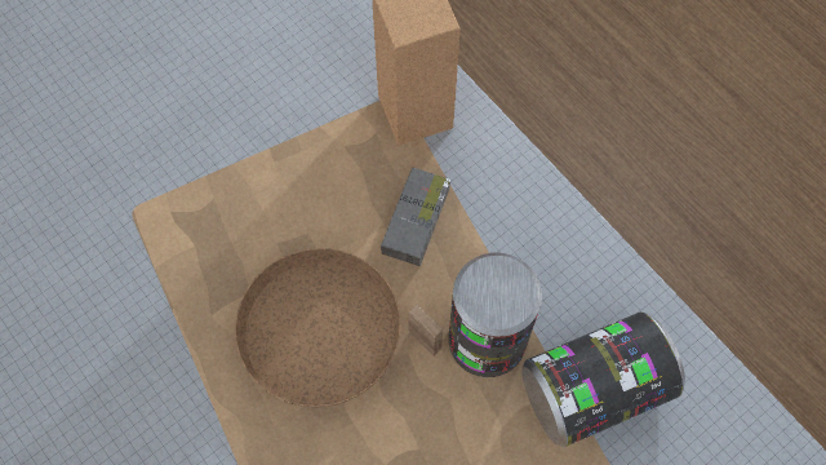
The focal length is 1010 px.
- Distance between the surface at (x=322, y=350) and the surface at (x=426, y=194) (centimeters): 16.5
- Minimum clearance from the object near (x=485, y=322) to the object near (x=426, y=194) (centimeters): 5.5
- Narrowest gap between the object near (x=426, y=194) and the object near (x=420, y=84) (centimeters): 3.4
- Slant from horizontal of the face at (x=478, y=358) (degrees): 90
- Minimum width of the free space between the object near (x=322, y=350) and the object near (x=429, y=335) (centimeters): 0.7
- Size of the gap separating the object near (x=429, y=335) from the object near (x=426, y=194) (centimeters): 5.3
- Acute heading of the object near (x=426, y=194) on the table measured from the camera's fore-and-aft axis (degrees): 20
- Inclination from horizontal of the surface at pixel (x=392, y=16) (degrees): 0
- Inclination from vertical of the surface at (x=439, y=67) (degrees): 0
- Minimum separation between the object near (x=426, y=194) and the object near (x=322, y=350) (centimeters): 2.0
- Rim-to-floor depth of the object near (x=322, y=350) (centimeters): 1.8
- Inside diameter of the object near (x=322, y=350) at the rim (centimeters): 13.6
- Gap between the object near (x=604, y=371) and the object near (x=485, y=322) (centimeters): 0.6
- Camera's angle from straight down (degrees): 23
